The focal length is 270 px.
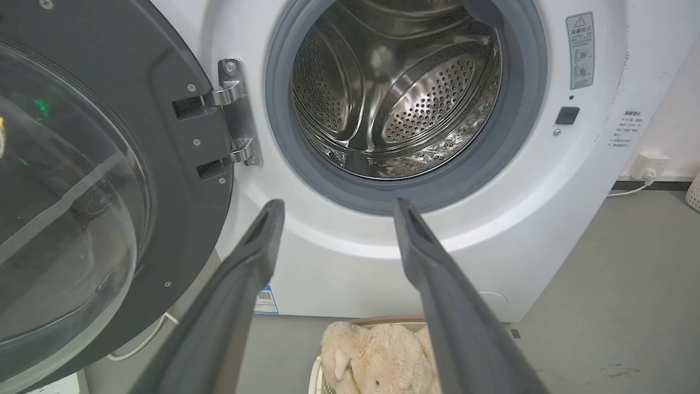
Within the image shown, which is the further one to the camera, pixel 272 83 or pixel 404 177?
pixel 404 177

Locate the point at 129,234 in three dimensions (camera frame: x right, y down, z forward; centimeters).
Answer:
(-19.1, 2.5, 23.1)

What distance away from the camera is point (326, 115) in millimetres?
723

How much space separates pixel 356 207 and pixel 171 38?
0.993ft

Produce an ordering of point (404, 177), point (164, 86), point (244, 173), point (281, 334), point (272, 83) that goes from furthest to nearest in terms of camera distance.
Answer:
point (281, 334), point (404, 177), point (244, 173), point (272, 83), point (164, 86)

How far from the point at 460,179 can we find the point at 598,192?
0.19 m

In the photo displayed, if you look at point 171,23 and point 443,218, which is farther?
point 443,218

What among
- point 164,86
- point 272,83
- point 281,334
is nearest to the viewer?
point 164,86

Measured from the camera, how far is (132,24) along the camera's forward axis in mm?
223

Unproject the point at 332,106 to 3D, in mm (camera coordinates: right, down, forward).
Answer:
(-39, -267, 723)

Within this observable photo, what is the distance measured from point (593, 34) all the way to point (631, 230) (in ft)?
2.85

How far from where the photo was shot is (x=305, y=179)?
1.329ft

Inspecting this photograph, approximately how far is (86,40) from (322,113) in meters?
0.54

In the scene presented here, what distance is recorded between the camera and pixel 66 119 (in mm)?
220

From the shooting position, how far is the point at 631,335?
0.57 meters

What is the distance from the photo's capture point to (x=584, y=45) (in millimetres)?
283

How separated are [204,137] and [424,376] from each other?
0.42 metres

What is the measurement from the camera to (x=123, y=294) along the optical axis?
0.24 m

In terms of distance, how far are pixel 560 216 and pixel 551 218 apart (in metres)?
0.01

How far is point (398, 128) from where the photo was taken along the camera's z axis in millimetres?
733

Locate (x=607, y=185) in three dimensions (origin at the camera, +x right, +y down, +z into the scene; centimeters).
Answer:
(36.4, -2.8, 36.0)

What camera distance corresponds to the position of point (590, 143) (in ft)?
1.09

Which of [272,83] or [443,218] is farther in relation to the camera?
[443,218]
